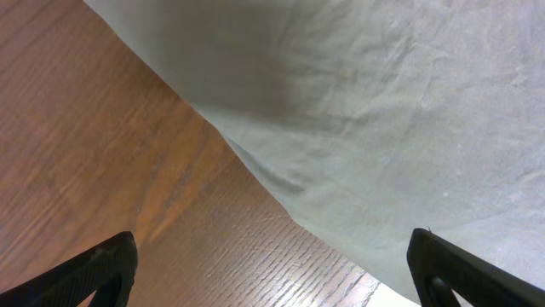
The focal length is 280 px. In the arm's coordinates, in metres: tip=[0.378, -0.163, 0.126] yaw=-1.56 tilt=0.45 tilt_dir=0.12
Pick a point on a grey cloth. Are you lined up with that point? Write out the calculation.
Grey cloth: at (370, 98)
Spot straight below the gripper: (278, 203)
Offset right in the image: about 0.062 m
Offset up in the image: about 0.072 m
Image right, in the arm's axes = (cos(yaw), sin(yaw)) = (cos(-1.56), sin(-1.56)) = (0.011, -1.000)
Image up, in the arm's axes = (-sin(yaw), cos(yaw)) = (1.000, 0.011)
Move = offset right * image right + offset up * image up = 0.062 * (0.011, -1.000) + 0.072 * (1.000, 0.011) = (0.073, -0.061) m
Target = tip + move = (0.378, -0.163) + (0.073, -0.061) = (0.451, -0.224) m
Distance to move = sqrt(0.073^2 + (-0.061)^2) = 0.095 m
Lined up (within 0.02 m)? 0.095 >= 0.02, so no
